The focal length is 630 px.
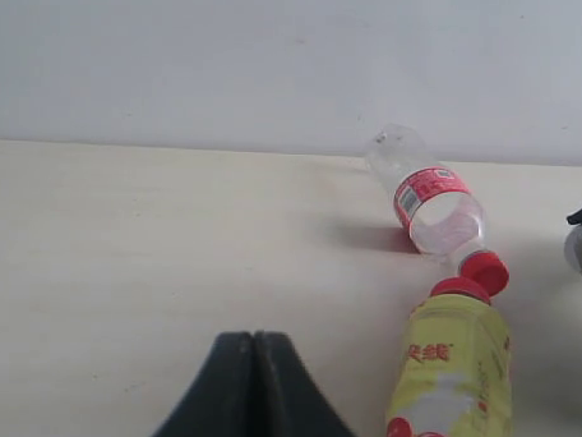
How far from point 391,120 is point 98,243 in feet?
1.21

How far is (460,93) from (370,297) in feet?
1.08

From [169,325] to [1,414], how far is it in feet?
0.39

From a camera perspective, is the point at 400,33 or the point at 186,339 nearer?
the point at 186,339

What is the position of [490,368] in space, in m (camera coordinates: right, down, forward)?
(0.106, 0.080, 0.347)

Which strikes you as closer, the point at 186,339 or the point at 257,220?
the point at 186,339

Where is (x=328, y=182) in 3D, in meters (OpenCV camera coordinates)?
(0.039, -0.038, 0.653)

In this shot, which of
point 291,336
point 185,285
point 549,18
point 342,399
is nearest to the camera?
point 342,399

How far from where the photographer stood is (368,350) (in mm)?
433

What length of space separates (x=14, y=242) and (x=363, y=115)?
1.294 ft

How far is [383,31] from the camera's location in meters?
0.66

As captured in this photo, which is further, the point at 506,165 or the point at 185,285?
the point at 506,165

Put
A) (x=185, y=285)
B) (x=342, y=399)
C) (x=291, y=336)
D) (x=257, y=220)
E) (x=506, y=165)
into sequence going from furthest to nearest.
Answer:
(x=506, y=165) → (x=257, y=220) → (x=185, y=285) → (x=291, y=336) → (x=342, y=399)

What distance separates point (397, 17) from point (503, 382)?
0.42 m

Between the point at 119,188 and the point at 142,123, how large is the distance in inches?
4.24

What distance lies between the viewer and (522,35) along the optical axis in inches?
27.17

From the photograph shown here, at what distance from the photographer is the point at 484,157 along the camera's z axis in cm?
76.7

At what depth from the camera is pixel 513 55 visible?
2.301 ft

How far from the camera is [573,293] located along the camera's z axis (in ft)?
1.75

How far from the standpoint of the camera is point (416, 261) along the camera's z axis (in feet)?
1.78

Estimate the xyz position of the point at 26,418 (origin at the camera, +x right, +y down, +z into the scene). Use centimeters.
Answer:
(-14.7, 11.1, 34.4)

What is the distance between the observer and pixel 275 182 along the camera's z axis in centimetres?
63.7

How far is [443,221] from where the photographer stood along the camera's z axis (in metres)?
0.52
